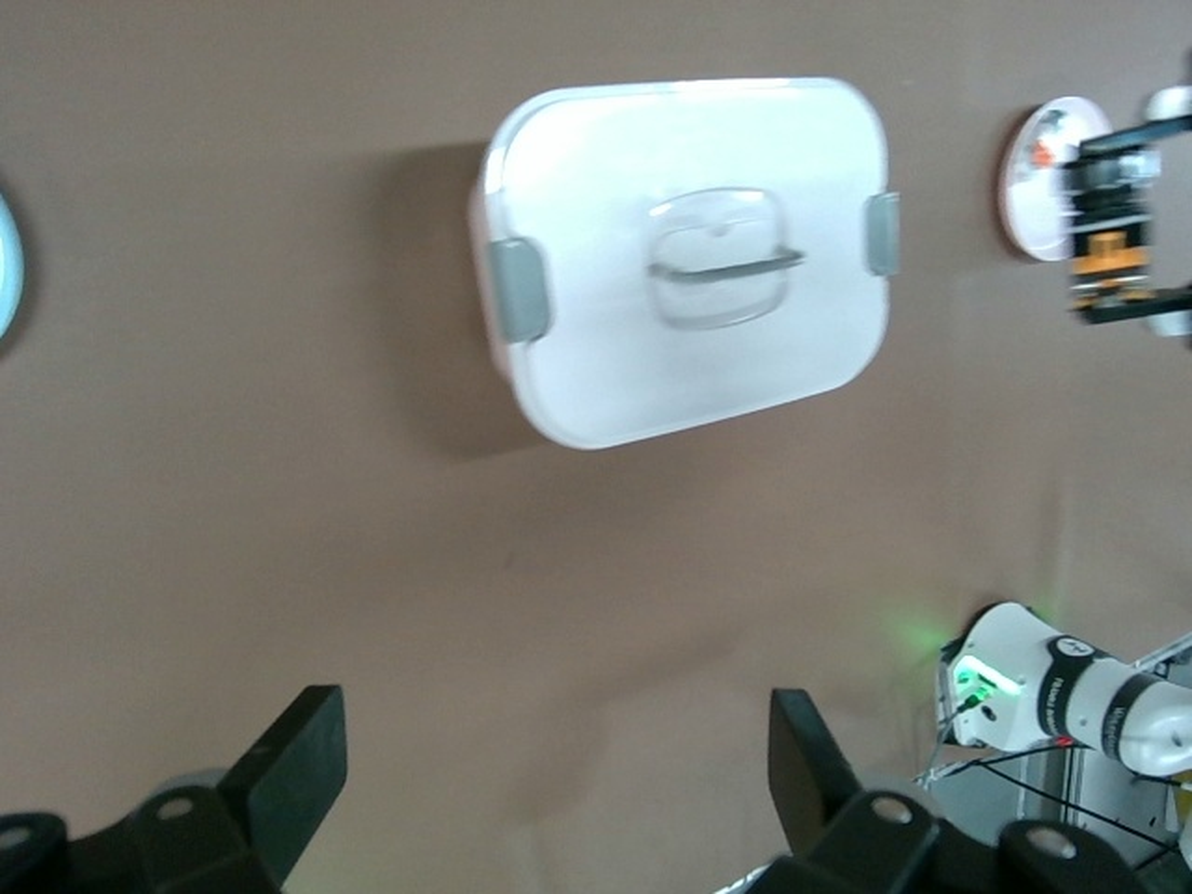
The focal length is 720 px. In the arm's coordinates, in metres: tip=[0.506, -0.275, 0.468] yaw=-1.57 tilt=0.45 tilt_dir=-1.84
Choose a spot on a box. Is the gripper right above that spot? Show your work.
Box: pixel (690, 261)
Going straight down, the gripper lands at: (341, 426)
Gap right in the image ~ 0.232 m
Gap up in the image ~ 0.124 m
Image right, in the arm's axes = (cos(yaw), sin(yaw)) = (cos(-1.57), sin(-1.57)) = (0.001, -1.000)
Image up, in the arm's axes = (-sin(yaw), cos(yaw)) = (1.000, 0.001)
Move = gap right * image right + gap up * image up = 0.232 * (0.001, -1.000) + 0.124 * (1.000, 0.001) = (0.124, -0.232) m
Target = tip + move = (0.506, -0.275) + (0.124, -0.232) = (0.630, -0.507) m
Length of the move = sqrt(0.124**2 + (-0.232)**2) = 0.263 m
Lined up (within 0.02 m)? 0.263 >= 0.02, so no
